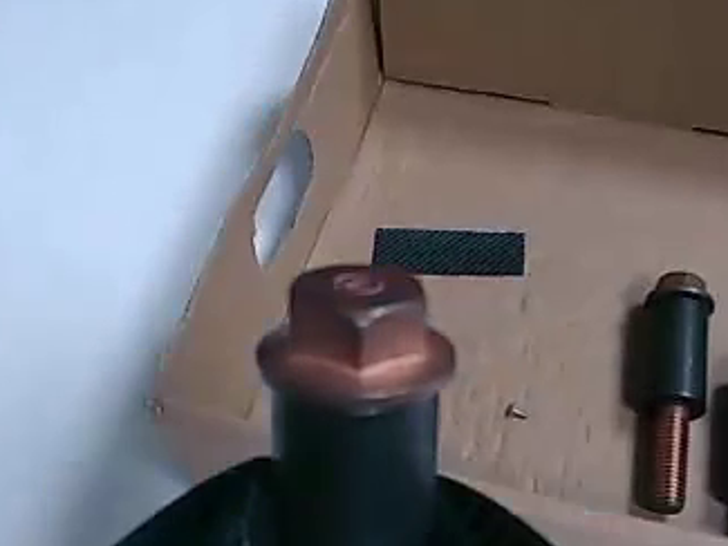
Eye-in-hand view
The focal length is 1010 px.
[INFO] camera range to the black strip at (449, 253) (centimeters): 34.5
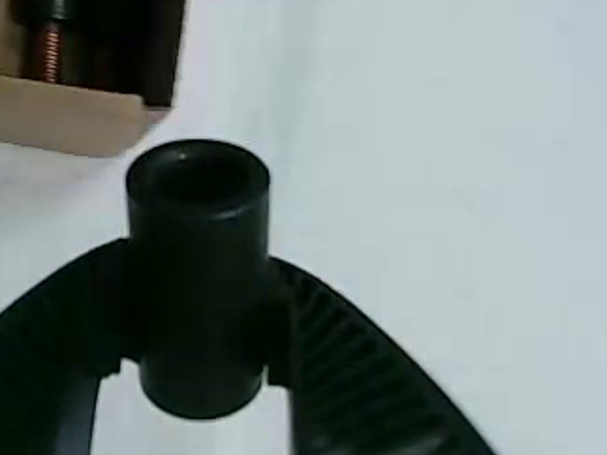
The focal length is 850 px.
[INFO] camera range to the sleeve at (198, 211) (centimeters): 11.5
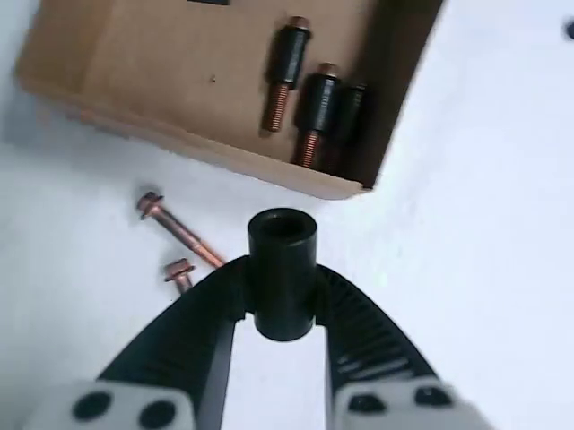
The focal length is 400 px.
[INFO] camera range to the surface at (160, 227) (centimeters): 26.0
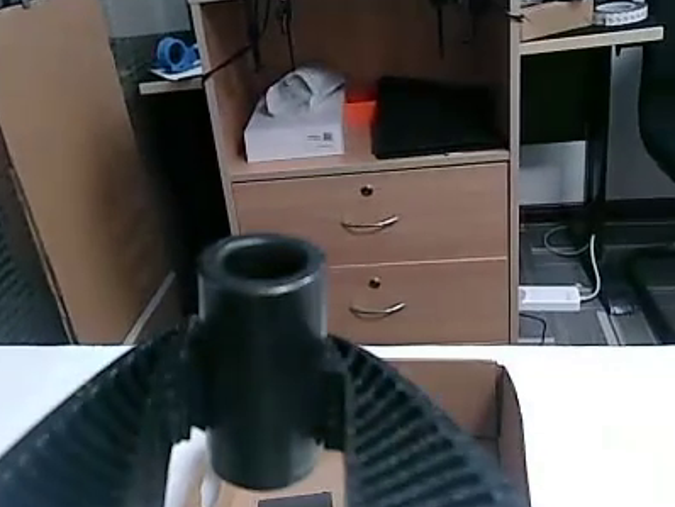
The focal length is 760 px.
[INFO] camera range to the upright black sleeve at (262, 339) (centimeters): 12.4
